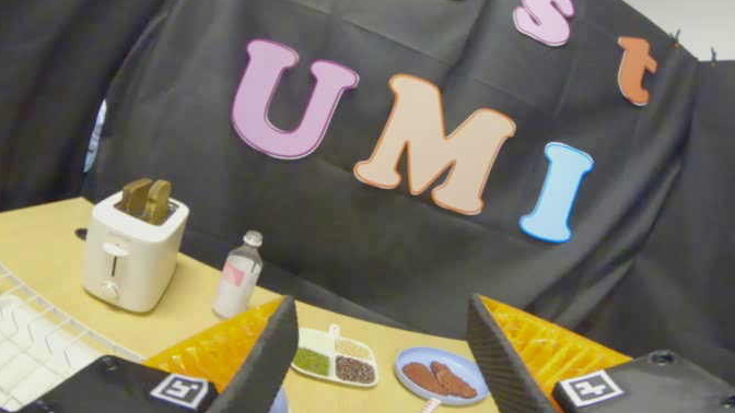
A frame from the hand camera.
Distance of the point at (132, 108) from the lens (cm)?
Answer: 83.5 cm
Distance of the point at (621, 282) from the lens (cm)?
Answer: 93.0 cm
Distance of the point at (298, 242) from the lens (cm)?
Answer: 92.0 cm
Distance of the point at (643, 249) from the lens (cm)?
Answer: 90.3 cm
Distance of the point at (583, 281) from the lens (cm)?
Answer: 94.3 cm
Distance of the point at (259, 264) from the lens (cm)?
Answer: 60.3 cm
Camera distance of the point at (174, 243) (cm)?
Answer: 57.2 cm
